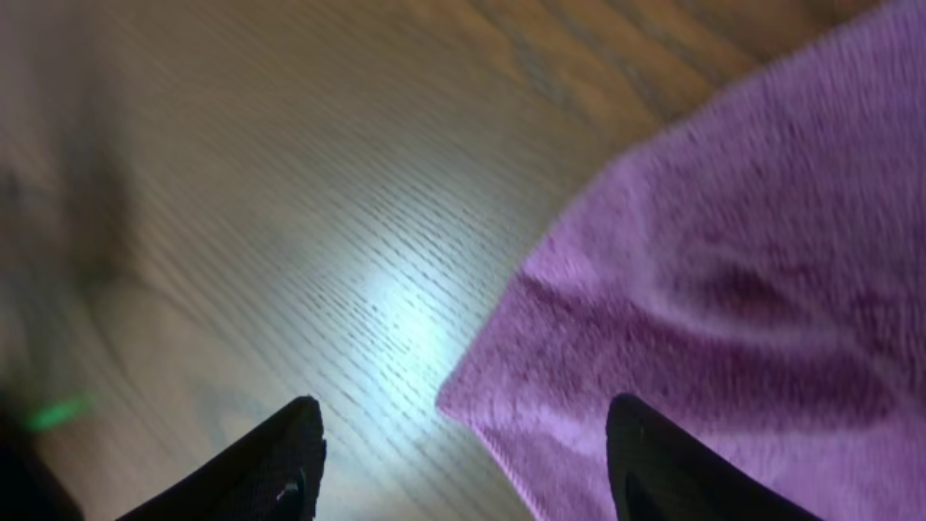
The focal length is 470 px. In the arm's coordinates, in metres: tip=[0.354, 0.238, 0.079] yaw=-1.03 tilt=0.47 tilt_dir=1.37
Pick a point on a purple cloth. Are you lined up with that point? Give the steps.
Purple cloth: at (715, 294)
Where the gripper would land: (540, 325)
Offset right in the picture ≈ 0.058 m
Offset up in the picture ≈ 0.017 m
Picture right, in the arm's axes = (cos(yaw), sin(yaw)) = (cos(-1.03), sin(-1.03)) = (0.515, -0.857)
Picture up, in the arm's axes = (-sin(yaw), cos(yaw)) = (0.857, 0.515)
Move = offset right · picture right + offset up · picture up = 0.058 · (0.515, -0.857) + 0.017 · (0.857, 0.515) = (0.044, -0.041) m
Goal = tip + move = (0.354, 0.238) + (0.044, -0.041) = (0.398, 0.197) m
Length of the move = √(0.044² + (-0.041)²) = 0.060 m
Lined up (within 0.02 m)? 0.060 ≥ 0.02, so no
